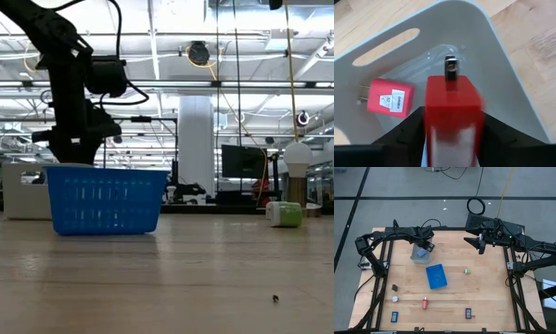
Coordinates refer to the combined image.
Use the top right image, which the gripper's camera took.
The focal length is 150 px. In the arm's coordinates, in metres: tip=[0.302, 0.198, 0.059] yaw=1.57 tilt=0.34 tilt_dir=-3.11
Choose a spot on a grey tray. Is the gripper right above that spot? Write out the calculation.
Grey tray: at (337, 81)
Where the gripper would land: (445, 111)
Offset right in the picture ≈ -0.077 m
Offset up in the picture ≈ 0.022 m
Picture right, in the arm's axes = (cos(yaw), sin(yaw)) = (cos(1.57), sin(1.57)) = (0.001, 1.000)
Picture up, in the arm's axes = (-sin(yaw), cos(yaw)) = (-1.000, 0.001)
Move = offset right · picture right + offset up · picture up = -0.077 · (0.001, 1.000) + 0.022 · (-1.000, 0.001) = (-0.022, -0.077) m
New position = tip + move = (0.302, 0.198) + (-0.022, -0.077) = (0.280, 0.121) m
Distance to move = √((-0.022)² + (-0.077)²) = 0.080 m
Lined up (within 0.02 m)? 0.080 ≥ 0.02, so no
